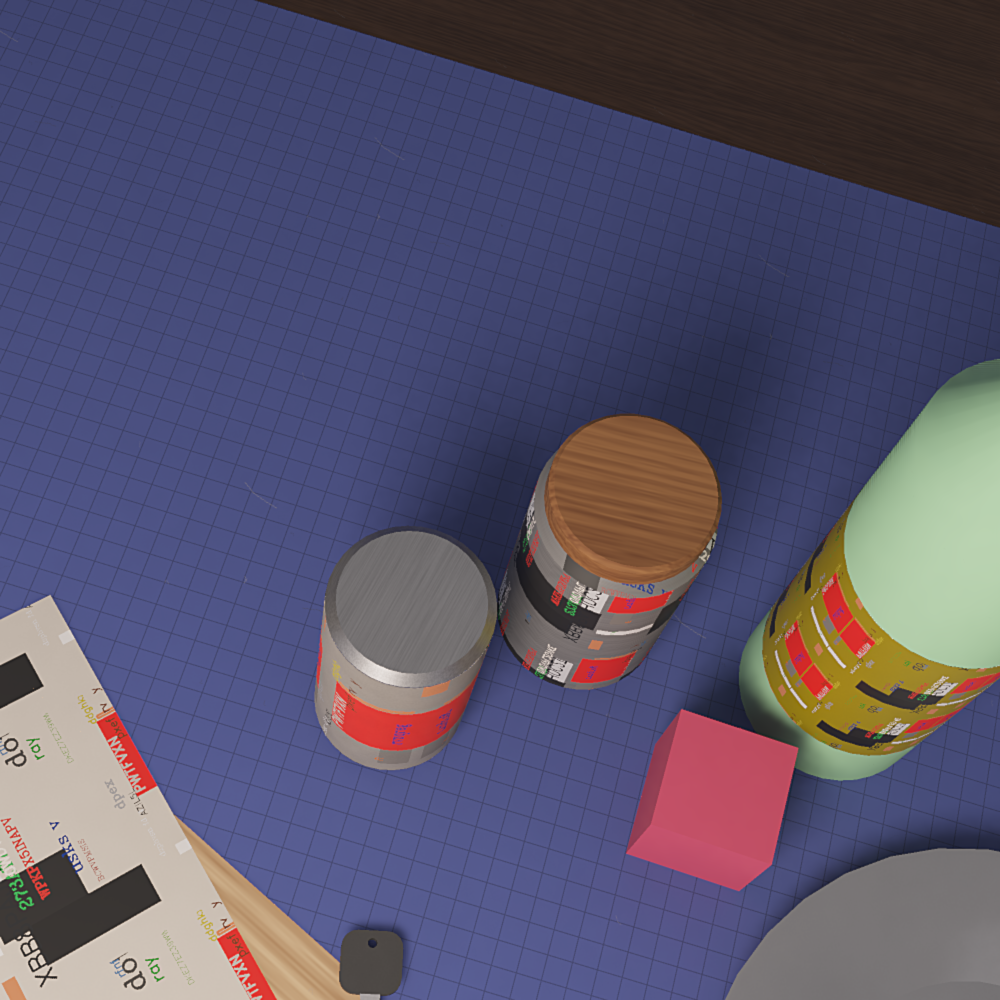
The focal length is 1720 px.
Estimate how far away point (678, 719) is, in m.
0.72
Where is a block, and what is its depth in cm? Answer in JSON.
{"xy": [713, 801], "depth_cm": 70.7}
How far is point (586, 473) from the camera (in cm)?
66.5
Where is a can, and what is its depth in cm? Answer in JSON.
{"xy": [401, 645], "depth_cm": 64.3}
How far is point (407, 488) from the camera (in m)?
0.81
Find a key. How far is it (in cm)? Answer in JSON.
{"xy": [371, 964], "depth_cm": 70.9}
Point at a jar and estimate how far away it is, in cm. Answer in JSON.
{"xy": [608, 549], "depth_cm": 65.2}
